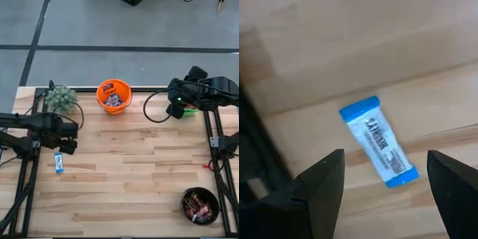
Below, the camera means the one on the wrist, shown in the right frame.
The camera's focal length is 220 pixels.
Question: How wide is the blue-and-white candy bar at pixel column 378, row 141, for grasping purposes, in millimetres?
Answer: 30

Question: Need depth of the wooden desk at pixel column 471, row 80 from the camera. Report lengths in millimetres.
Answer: 177

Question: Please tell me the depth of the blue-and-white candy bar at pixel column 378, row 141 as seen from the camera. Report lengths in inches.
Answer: 7.7

